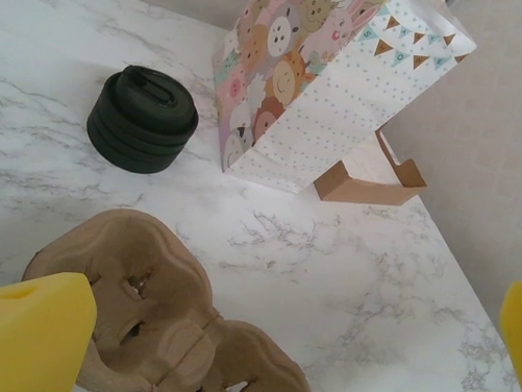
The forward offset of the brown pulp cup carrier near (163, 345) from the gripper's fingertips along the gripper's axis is 0.098 m.
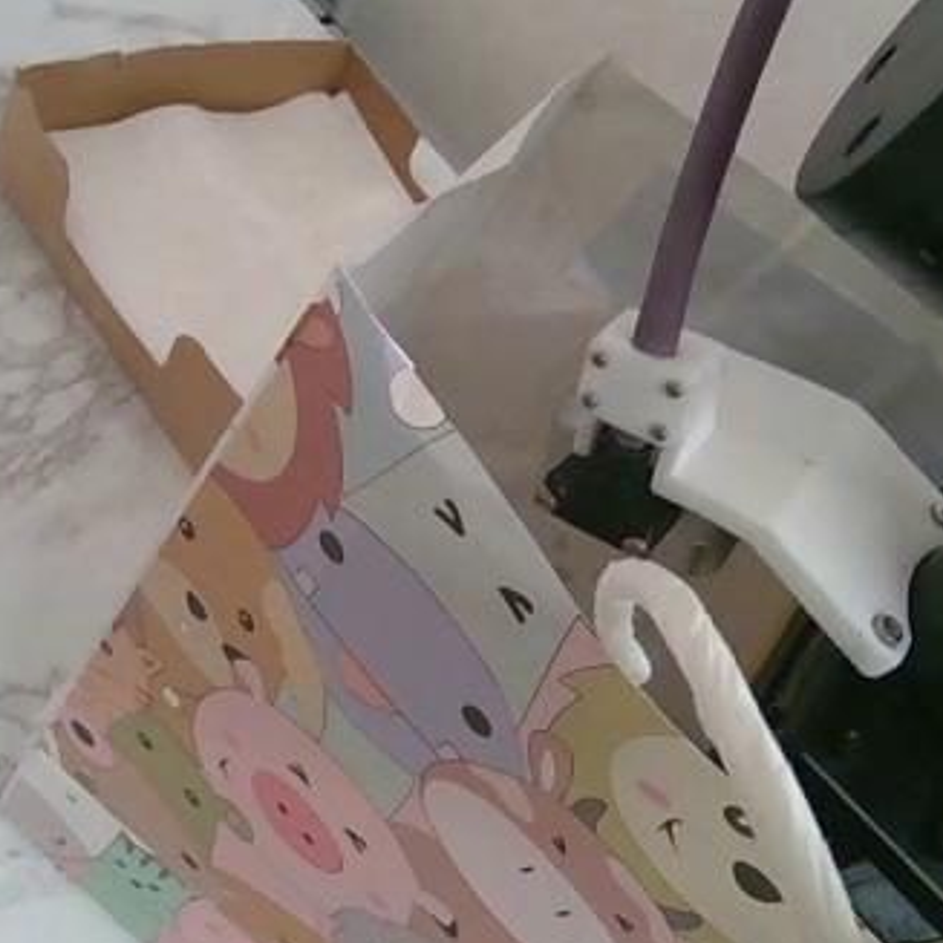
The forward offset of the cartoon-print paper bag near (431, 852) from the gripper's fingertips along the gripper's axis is 0.091 m.
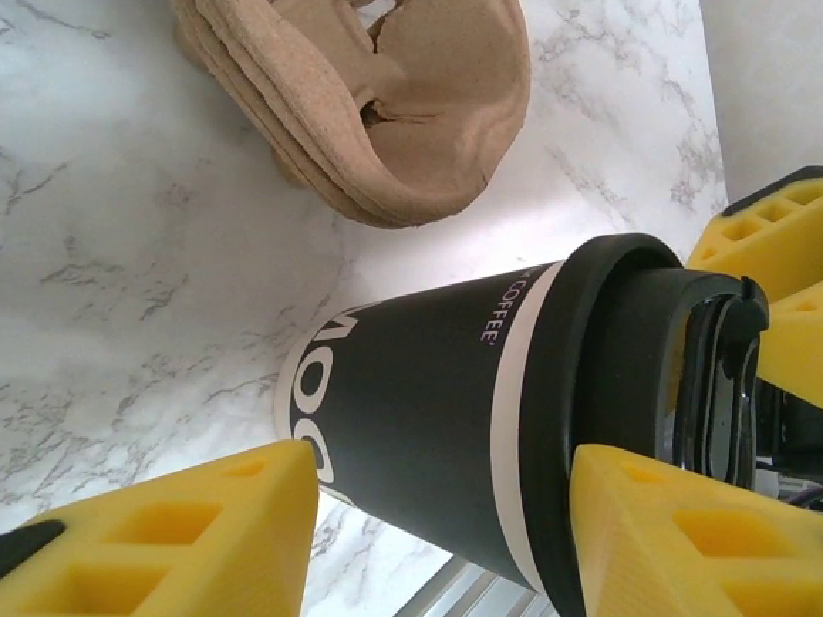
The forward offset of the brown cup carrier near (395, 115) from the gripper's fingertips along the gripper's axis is 0.122 m.
